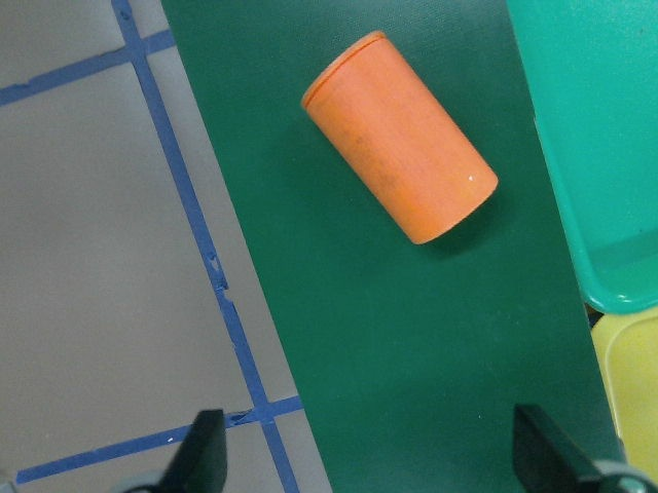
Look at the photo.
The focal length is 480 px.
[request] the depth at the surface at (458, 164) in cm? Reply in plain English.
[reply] Estimated at 19.5 cm.
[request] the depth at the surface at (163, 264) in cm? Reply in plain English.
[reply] Estimated at 31.2 cm.
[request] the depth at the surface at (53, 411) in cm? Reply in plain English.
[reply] Estimated at 33.1 cm.
